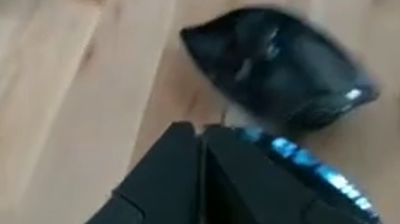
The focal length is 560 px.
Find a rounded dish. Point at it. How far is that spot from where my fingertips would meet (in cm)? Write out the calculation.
Where the fingertips would meet: at (207, 153), depth ~ 11.0 cm
Rounded dish: at (276, 69), depth ~ 30.8 cm
Ahead = object depth - fingertip depth = 30.8 - 11.0 = 19.8 cm
Right of the fingertips ~ 5.7 cm
Down from the fingertips ~ -1.2 cm
Straight-line distance = sqrt(ahead**2 + right**2 + down**2) = sqrt(19.8**2 + 5.7**2 + (-1.2)**2) = 20.6 cm
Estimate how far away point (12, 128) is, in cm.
28.7
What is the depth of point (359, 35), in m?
0.371
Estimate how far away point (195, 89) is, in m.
0.321
